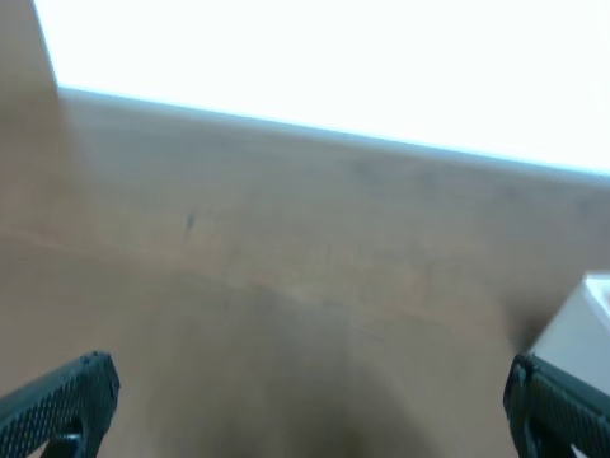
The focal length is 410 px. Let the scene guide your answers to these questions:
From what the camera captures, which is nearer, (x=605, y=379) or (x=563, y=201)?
(x=605, y=379)

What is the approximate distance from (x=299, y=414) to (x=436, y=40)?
47.5 centimetres

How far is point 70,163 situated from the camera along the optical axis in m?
0.510

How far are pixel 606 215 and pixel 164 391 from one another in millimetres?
539

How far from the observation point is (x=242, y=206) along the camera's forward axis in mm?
465

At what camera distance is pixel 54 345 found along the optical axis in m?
0.310

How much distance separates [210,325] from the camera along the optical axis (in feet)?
1.102

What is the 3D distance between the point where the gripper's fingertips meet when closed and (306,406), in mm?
214

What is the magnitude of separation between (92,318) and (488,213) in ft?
1.422

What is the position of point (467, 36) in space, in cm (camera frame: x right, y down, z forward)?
(20.4, -24.3, 51.7)

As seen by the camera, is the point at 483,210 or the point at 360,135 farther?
the point at 360,135

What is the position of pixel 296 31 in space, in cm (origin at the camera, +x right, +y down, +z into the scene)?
(-1.1, -26.7, 55.7)

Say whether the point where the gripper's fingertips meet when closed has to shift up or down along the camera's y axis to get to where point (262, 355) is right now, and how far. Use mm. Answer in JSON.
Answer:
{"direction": "down", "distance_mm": 63}

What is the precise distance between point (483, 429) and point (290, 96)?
495mm

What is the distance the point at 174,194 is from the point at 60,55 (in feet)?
1.258

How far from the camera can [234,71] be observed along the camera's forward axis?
0.611 meters

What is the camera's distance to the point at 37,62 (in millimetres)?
643

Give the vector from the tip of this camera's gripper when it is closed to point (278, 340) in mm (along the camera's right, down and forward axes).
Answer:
(-20, 55, 235)

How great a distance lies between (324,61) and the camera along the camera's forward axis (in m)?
0.574

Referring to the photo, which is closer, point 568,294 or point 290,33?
point 568,294

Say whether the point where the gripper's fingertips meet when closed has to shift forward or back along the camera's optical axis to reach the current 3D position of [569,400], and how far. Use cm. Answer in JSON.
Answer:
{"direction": "back", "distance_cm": 2.5}

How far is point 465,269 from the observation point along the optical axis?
1.353 feet

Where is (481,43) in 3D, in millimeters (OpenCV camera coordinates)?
(222, -234, 519)

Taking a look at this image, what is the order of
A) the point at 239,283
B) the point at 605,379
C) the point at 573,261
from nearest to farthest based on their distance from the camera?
the point at 605,379
the point at 239,283
the point at 573,261

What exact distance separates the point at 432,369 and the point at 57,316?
0.302m

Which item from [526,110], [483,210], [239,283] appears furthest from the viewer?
[526,110]

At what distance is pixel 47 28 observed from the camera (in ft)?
2.071
